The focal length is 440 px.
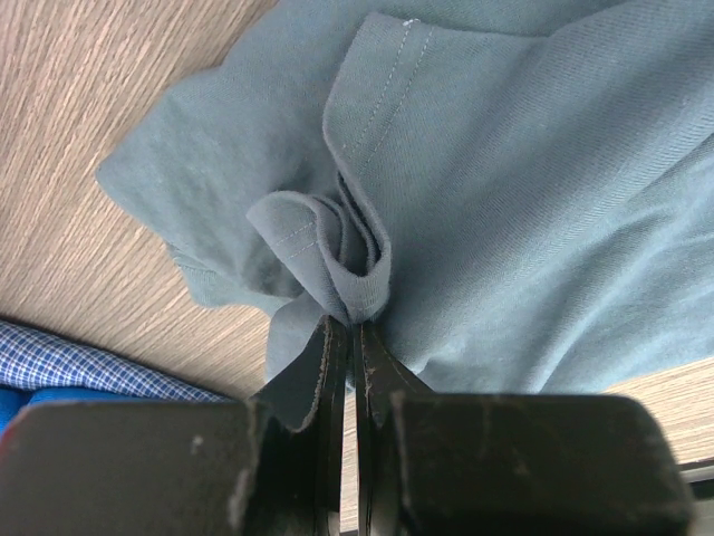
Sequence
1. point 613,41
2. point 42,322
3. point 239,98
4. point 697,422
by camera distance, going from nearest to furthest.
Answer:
point 613,41, point 239,98, point 697,422, point 42,322

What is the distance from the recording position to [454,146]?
6.27 inches

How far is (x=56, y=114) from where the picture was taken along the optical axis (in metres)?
0.20

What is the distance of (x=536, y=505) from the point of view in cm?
3.0

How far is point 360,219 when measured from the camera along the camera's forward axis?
14.9 cm

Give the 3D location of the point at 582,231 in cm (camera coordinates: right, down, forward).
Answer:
(7.7, -1.3, 15.0)

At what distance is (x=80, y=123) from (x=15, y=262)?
133 mm

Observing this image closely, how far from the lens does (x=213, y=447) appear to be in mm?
32

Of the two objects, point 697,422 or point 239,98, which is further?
point 697,422

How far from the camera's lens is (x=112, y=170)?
0.654 ft

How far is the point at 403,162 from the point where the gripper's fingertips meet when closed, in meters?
0.07

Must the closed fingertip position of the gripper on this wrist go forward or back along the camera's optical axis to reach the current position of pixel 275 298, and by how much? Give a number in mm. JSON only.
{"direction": "forward", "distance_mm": 69}

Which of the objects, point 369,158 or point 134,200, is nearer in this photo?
point 369,158

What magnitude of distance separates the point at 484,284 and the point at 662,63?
0.08 meters

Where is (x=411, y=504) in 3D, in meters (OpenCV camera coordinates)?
(0.004, 0.017, 0.031)

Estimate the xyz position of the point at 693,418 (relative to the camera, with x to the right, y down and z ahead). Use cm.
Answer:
(18.0, 7.9, 23.2)

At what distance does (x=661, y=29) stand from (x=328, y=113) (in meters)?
0.11

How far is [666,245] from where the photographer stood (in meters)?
0.17

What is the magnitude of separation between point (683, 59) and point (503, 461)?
148 millimetres

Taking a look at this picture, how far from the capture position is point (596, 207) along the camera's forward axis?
141 mm

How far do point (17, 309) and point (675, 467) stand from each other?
0.38 meters

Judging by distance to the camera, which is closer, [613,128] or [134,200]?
[613,128]

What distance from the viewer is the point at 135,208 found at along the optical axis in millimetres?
207

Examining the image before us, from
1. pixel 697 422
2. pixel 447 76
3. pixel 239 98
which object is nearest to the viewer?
pixel 447 76

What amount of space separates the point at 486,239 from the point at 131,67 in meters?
0.16

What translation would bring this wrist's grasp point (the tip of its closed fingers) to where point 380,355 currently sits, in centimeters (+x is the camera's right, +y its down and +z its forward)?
(0.9, 0.2, -4.6)

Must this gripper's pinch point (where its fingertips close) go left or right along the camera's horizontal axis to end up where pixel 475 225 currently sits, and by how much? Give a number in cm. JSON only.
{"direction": "right", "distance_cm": 4.5}
